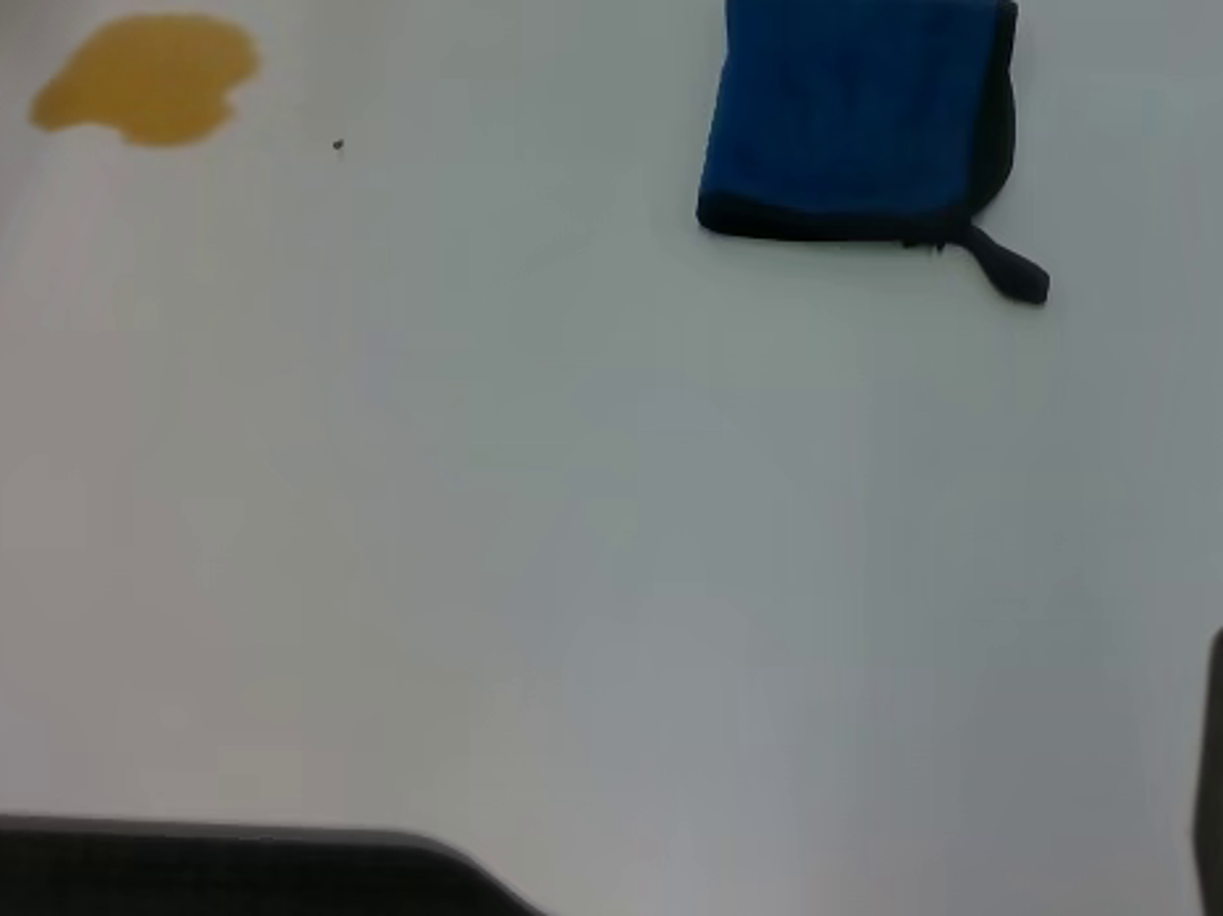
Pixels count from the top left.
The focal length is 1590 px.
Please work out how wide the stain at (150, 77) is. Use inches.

Something like 2.8 in.

